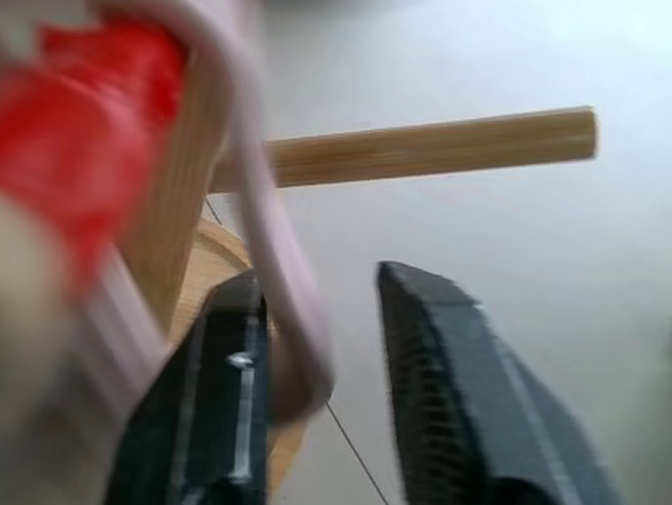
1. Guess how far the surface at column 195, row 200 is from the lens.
Looks like 12.7 cm.
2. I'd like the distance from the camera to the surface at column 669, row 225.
34.2 cm or so.
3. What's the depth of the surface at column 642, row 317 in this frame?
Around 30.7 cm.
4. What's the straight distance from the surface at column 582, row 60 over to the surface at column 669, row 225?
Around 12.0 cm.
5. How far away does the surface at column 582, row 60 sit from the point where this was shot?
It's roughly 40.0 cm from the lens.
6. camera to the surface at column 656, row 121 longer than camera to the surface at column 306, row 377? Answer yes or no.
yes
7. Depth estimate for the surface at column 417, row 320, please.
Estimated at 7.9 cm.
